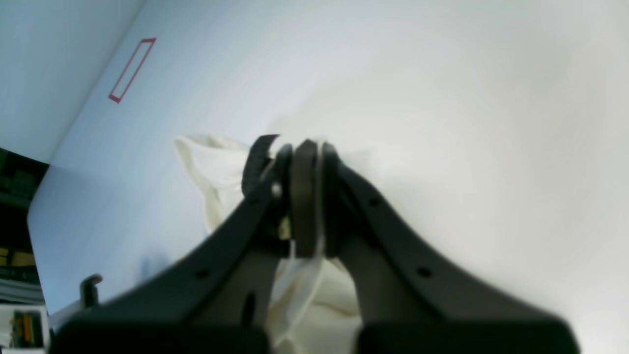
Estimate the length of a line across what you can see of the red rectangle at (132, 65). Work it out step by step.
True span ≈ 16.8 cm
Endpoints: (113, 100), (149, 38)
Span in pixels = √((149 − 113)² + (100 − 38)²) = 72 px
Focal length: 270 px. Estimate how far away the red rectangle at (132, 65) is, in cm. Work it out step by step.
Distance from the camera = focal length × true span ÷ span in pixels = 270 × 16.8 ÷ 72 = 63.0 cm
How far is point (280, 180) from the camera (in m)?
0.10
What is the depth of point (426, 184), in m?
0.20
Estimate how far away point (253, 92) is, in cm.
34.3
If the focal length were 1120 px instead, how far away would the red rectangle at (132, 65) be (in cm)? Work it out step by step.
Distance from the camera = focal length × true span ÷ span in pixels = 1120 × 16.8 ÷ 72 = 261.3 cm
